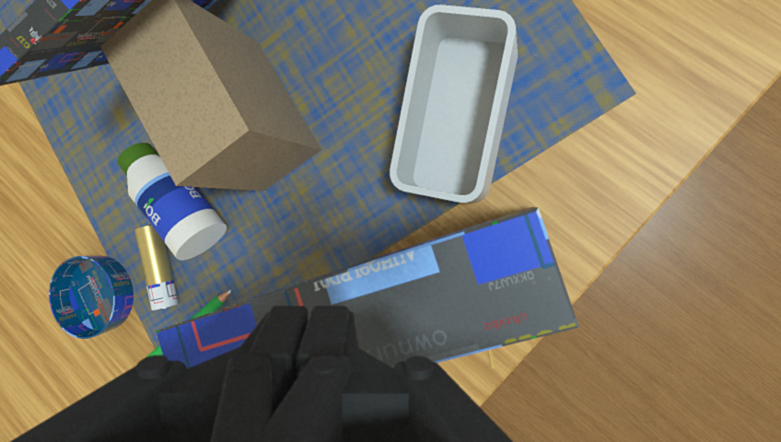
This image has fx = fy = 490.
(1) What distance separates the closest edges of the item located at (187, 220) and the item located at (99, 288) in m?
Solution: 0.067 metres
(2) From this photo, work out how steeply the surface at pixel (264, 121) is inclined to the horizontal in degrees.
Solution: 90°
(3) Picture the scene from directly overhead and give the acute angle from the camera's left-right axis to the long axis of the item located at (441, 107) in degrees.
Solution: 79°
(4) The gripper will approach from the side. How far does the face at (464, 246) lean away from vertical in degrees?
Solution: 90°
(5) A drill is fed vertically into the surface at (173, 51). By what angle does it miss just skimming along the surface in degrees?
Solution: 90°
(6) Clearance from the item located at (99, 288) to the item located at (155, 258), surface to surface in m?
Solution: 0.027 metres
